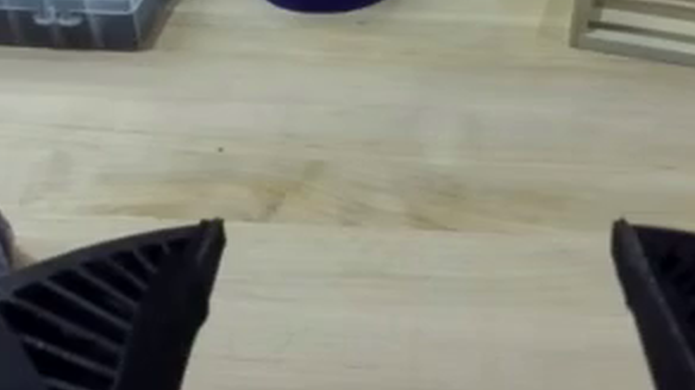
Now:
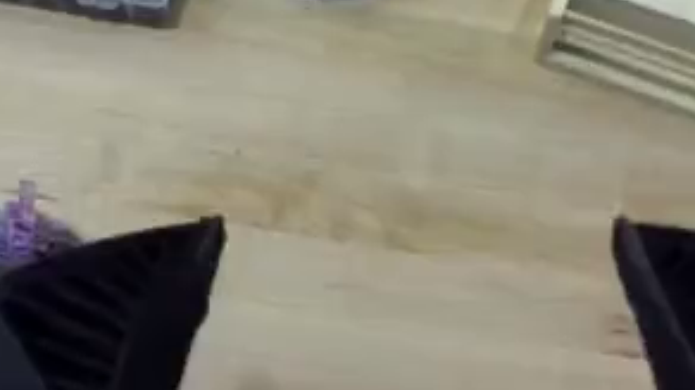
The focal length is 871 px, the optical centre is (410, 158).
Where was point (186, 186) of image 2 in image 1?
[158, 186]
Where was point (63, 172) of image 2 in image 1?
[5, 184]
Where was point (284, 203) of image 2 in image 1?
[280, 194]
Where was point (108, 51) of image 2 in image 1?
[69, 74]
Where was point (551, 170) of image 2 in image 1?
[611, 139]
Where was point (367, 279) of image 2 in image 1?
[393, 265]
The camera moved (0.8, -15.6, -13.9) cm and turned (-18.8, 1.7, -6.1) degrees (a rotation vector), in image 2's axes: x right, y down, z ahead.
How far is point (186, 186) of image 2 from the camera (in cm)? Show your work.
Match in image 1: (158, 186)
Lens distortion: small
Corrected for the turn = (158, 186) rotated by (18.8, -1.7, 6.1) degrees = (130, -139)
Disparity in y = -139 - 186 = -325 px
Pixels from centre = -139 - 158 = -297 px
Depth = (focal length * move down - pixels from centre * move ahead) / disparity = (871 * (-15.6) - (-297) * (-13.9)) / (-325) = (-13587.6 - 4128.3) / (-325) = -17715.9 / (-325) = 54.5 cm
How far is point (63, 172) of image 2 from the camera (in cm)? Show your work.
Match in image 1: (5, 184)
Lens distortion: small
Corrected for the turn = (5, 184) rotated by (18.8, -1.7, 6.1) degrees = (-35, -160)
Disparity in y = -160 - 172 = -332 px
Pixels from centre = -160 - 158 = -318 px
Depth = (focal length * move down - pixels from centre * move ahead) / disparity = (871 * (-15.6) - (-318) * (-13.9)) / (-332) = (-13587.6 - 4420.2) / (-332) = -18007.8 / (-332) = 54.2 cm
